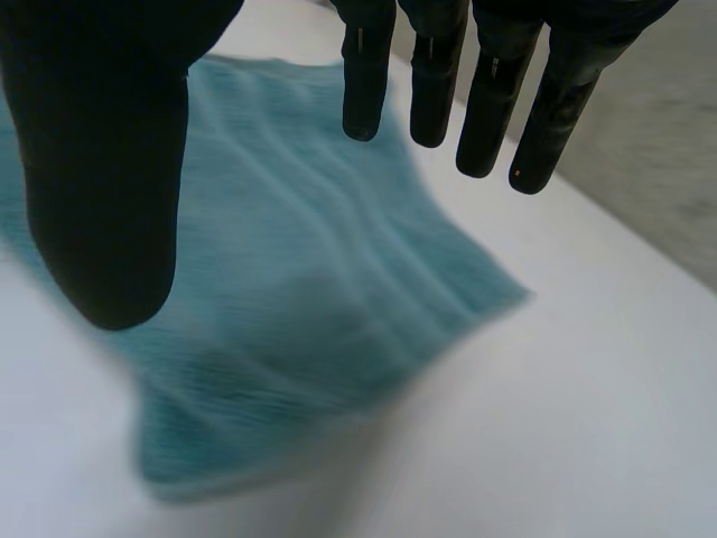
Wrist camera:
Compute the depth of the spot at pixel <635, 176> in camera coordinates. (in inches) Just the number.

23.6

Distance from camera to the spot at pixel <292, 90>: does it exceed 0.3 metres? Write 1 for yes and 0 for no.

1

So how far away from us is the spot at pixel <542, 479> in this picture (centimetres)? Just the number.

26.8

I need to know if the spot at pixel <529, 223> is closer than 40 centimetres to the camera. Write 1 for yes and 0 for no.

0

